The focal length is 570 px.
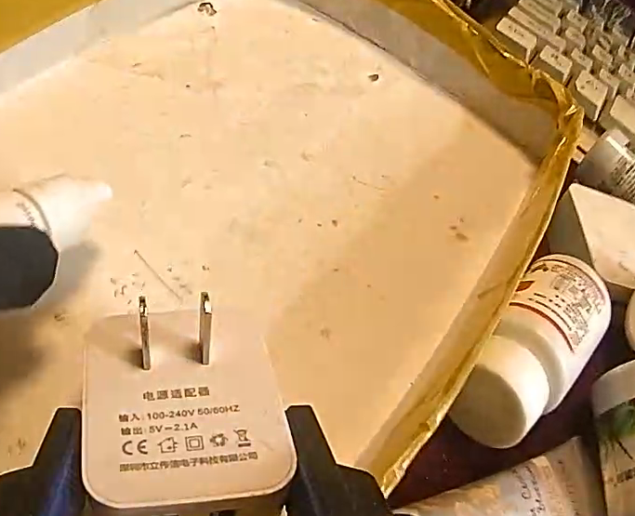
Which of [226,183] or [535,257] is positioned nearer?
[226,183]

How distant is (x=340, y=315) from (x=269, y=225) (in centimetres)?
3.8

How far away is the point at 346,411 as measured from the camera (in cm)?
15.5

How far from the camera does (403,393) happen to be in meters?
0.163

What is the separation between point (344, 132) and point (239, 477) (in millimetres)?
159

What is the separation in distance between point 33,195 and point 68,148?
6.3cm

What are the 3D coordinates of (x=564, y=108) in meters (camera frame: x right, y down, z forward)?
(0.111, -0.064, 0.230)

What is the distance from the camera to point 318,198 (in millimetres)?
200

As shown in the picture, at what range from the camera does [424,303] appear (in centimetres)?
18.5

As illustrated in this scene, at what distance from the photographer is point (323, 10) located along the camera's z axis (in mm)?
269

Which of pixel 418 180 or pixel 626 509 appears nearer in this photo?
pixel 626 509

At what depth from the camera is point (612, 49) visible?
0.302m

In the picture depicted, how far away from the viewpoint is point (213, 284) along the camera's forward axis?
167 millimetres

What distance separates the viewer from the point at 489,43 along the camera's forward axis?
0.789 ft

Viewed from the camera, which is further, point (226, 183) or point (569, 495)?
point (226, 183)

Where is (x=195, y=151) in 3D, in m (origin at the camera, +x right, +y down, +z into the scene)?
(-0.042, -0.038, 0.198)

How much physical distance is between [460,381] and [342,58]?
17.7cm

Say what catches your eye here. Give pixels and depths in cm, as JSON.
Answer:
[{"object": "white USB wall charger", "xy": [185, 443], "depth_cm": 9.9}]
